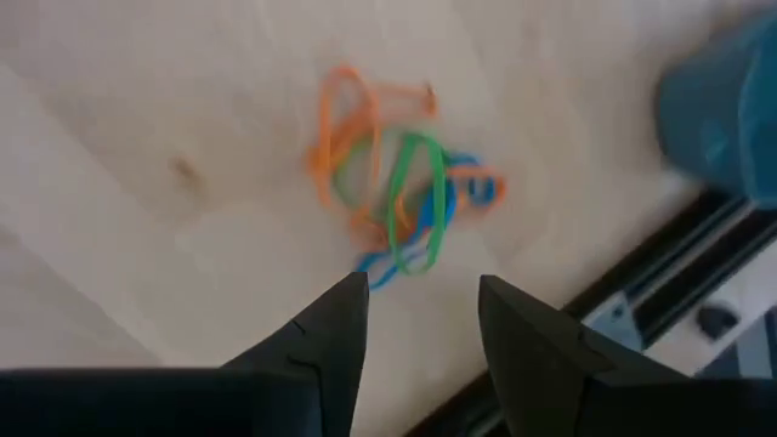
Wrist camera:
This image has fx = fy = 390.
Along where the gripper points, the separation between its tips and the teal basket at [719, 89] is 5.6 inches.
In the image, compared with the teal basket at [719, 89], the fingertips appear lower.
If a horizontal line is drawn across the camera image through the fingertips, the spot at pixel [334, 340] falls below it.
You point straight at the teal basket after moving 7.1 inches right and 1.9 inches up.
